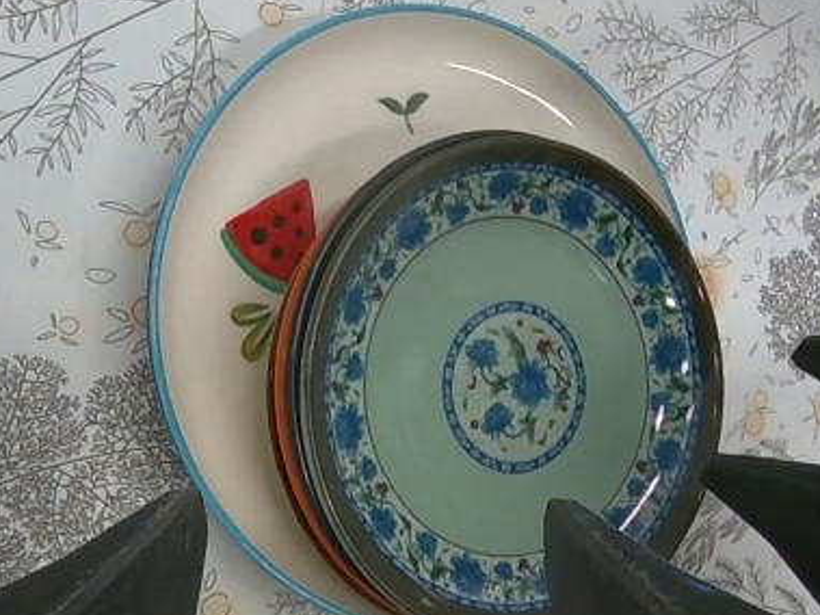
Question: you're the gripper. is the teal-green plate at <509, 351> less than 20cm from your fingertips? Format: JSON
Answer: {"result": true}

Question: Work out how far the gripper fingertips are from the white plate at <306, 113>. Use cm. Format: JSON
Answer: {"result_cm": 15.9}

